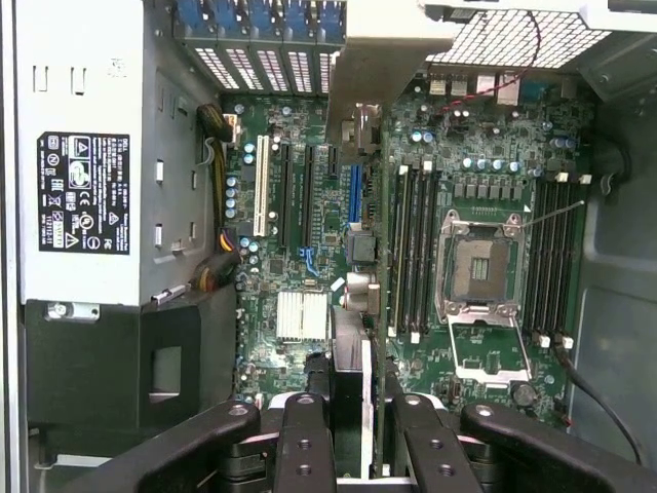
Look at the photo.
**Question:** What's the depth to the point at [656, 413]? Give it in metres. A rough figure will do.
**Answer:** around 0.27 m

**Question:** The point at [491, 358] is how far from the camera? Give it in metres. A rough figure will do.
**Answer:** around 0.37 m

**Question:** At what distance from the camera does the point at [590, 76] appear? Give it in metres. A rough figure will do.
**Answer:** around 0.29 m

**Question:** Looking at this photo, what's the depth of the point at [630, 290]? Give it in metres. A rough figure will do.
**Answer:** around 0.30 m

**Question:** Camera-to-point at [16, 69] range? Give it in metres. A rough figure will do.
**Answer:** around 0.21 m

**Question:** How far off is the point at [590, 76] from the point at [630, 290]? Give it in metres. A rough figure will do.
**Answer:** around 0.16 m

